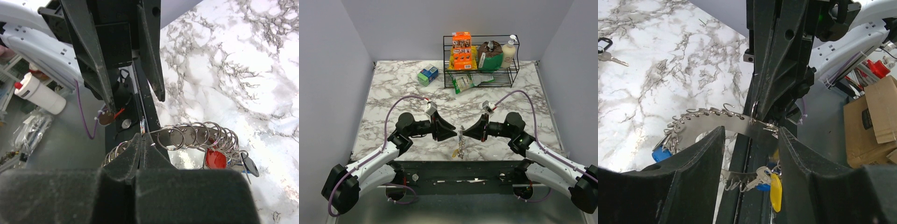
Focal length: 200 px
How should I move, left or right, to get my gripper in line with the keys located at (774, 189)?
right

